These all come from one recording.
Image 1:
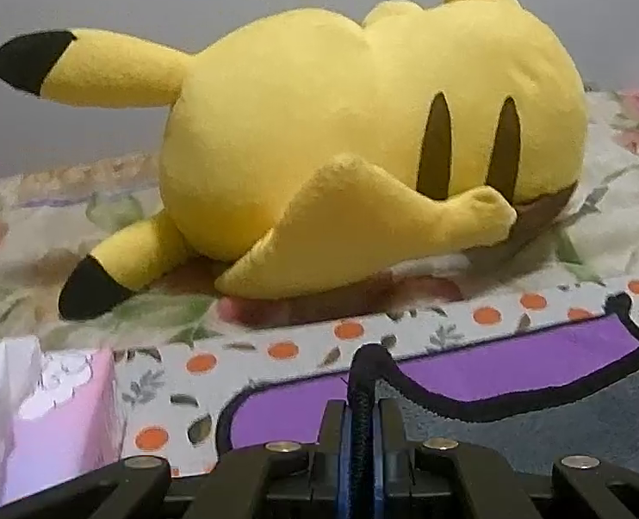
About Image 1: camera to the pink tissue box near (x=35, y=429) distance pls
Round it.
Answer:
29 cm
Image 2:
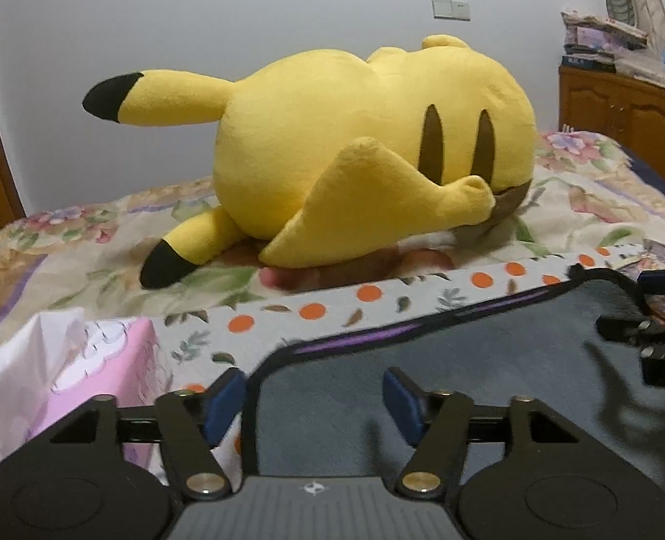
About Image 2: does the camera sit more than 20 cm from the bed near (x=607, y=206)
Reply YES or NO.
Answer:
YES
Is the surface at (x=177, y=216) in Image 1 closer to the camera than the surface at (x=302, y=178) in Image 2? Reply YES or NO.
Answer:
NO
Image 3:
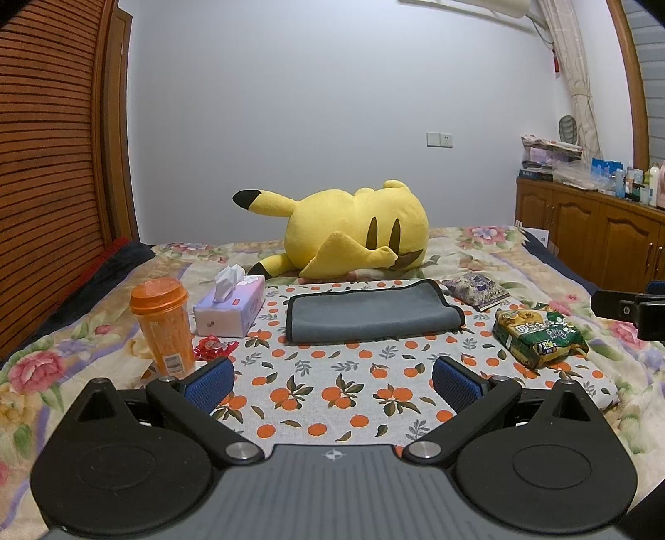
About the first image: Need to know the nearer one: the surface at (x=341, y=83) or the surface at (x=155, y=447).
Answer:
The surface at (x=155, y=447)
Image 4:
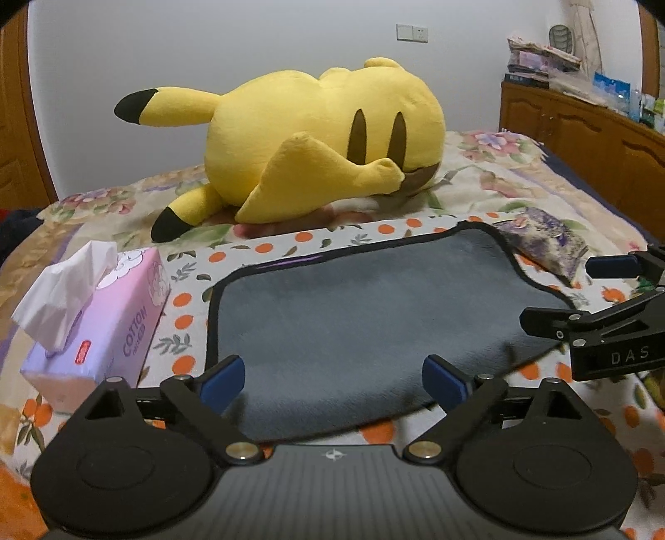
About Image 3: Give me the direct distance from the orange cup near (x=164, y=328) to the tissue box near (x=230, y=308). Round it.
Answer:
15 cm
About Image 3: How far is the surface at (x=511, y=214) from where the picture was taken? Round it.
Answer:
187 cm
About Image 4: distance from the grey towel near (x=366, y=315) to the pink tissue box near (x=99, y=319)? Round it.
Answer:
21 cm
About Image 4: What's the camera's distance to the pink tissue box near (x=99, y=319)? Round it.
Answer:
18 cm
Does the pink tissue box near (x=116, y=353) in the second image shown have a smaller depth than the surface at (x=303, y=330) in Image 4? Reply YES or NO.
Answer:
YES
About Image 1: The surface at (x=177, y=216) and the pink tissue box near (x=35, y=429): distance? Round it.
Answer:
27 cm
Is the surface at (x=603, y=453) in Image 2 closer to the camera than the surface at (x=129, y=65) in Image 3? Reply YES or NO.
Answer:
YES
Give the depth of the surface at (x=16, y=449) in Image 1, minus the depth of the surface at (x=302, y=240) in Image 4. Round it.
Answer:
-9 cm
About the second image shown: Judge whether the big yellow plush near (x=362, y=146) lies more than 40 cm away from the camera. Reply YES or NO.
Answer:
NO
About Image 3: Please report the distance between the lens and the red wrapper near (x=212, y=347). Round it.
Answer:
45 cm
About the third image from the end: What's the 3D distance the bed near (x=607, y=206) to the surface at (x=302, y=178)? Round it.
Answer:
50 cm
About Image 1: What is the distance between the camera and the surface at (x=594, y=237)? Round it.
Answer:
59 cm
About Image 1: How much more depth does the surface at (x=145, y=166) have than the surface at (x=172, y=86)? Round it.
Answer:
32 cm
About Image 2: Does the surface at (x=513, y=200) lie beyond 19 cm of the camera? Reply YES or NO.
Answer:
YES
